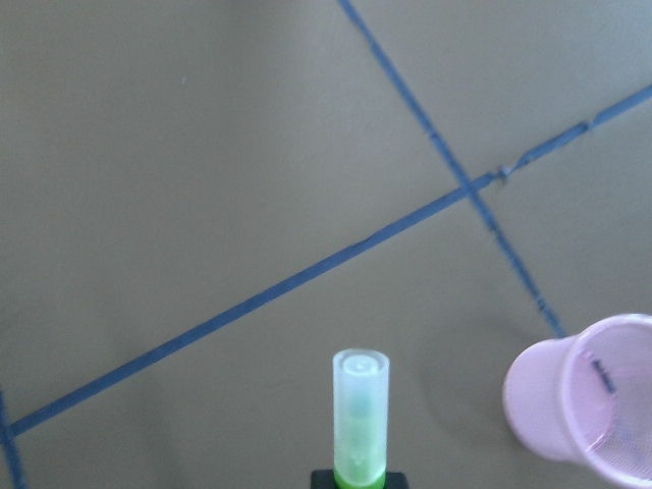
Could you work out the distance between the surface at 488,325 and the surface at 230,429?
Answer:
roughly 0.211 m
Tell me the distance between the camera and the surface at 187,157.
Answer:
I'd say 0.414 m.
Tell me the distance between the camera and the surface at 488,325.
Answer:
The camera is 0.370 m from the surface at 488,325.
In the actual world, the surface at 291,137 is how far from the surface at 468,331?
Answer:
approx 0.221 m
